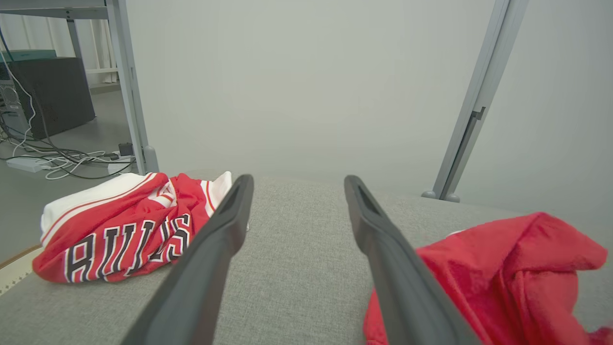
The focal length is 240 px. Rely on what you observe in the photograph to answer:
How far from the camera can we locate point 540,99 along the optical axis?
1.838ft

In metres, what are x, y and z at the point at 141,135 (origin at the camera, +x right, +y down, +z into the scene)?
(-0.628, -0.139, 0.887)

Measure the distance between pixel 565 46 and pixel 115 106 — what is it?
9.048ft

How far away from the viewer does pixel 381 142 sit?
67.7 centimetres

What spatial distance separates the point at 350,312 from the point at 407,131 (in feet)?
1.81

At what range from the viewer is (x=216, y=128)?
0.75 metres

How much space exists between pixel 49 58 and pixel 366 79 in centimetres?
183.1

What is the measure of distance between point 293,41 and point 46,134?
167.0cm

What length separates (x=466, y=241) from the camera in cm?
24.3

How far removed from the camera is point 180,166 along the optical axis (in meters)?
0.84

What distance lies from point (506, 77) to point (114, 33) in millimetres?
1104

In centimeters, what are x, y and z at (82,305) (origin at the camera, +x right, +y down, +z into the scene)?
(-20.3, 12.1, 20.7)

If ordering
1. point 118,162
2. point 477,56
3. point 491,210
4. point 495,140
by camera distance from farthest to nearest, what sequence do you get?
point 118,162 > point 495,140 > point 477,56 > point 491,210

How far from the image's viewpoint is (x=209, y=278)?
0.209 ft

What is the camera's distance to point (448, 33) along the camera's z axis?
0.54 m

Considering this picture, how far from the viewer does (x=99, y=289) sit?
22.2 cm

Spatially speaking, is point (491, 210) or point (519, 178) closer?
point (491, 210)

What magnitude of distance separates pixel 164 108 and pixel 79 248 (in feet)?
2.14

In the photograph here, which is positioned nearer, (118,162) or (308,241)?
(308,241)

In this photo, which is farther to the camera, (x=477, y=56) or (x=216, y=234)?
(x=477, y=56)

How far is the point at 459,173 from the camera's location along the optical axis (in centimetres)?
67.7

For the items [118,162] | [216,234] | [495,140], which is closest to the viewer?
[216,234]

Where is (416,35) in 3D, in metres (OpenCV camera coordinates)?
(0.264, -0.329, 0.554)
